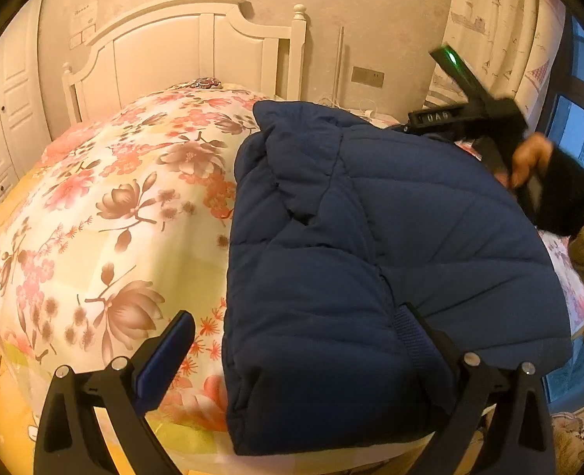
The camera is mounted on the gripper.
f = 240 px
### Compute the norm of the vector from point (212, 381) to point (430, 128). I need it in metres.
0.311 m.

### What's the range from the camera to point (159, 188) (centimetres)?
20.4 cm.

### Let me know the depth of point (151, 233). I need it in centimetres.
17.1 cm.

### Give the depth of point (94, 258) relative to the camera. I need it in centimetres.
14.6 cm.

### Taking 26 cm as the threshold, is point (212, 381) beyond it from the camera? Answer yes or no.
No.

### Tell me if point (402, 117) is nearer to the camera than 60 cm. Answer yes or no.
No.

